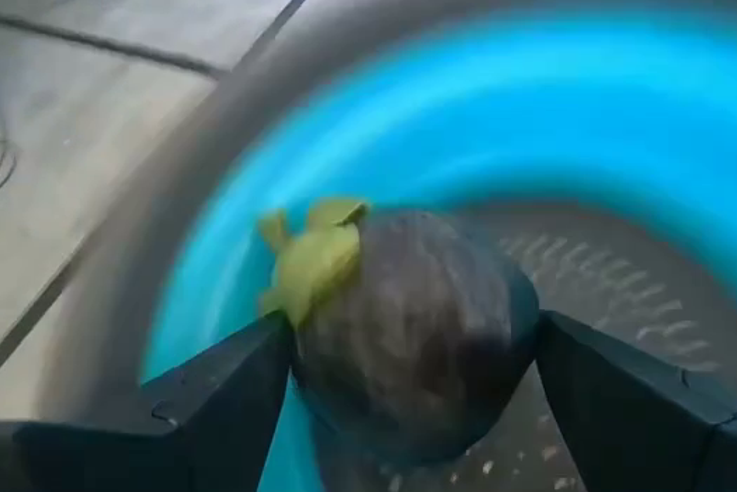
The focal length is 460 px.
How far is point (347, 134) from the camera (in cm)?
12.7
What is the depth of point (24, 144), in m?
1.773
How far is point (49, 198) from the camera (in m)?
1.586
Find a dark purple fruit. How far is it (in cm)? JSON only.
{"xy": [404, 369], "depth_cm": 9.0}
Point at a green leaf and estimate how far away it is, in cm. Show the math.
Location: (316, 269)
Endpoints: (282, 297), (353, 225)
Size in pixels = √((353 − 282)² + (297 − 225)²) = 101 px
Real size ≈ 2.3 cm
Depth = focal length × real size / size in pixels = 460 × 2.3 / 101 = 10.5 cm
